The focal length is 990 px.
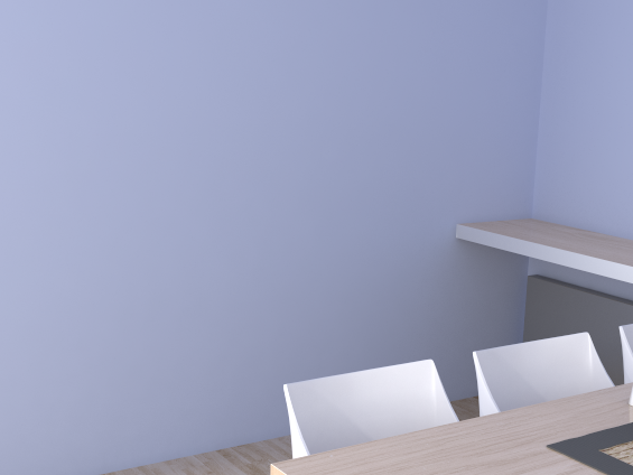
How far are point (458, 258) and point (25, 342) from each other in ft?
6.29

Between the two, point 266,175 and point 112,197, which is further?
point 266,175

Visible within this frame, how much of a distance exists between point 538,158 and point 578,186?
0.29 m

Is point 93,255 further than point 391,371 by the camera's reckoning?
Yes

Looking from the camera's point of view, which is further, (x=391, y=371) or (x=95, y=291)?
(x=95, y=291)

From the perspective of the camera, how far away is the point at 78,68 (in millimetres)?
3436

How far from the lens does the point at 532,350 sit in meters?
2.78

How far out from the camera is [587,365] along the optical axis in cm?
281

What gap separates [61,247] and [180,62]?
0.77 m

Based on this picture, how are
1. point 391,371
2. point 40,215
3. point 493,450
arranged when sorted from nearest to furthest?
point 493,450
point 391,371
point 40,215

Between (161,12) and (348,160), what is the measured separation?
0.96 metres

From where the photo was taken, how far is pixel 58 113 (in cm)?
343

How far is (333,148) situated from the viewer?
13.2 ft

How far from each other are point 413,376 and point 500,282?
86.0 inches

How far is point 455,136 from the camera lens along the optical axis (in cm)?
433

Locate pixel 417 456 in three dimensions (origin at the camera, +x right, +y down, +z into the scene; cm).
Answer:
(21, 46, 208)

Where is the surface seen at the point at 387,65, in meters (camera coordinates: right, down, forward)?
(0.29, -0.70, 4.08)

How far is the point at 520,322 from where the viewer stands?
4.73m

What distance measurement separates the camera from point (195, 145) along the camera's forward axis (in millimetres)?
3697

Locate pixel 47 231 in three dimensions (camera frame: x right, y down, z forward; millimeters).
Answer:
(-908, -18, 3469)

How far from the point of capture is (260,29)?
12.3ft

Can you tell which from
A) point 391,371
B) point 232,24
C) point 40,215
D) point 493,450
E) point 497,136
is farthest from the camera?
point 497,136

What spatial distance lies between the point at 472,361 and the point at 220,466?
1.39 m
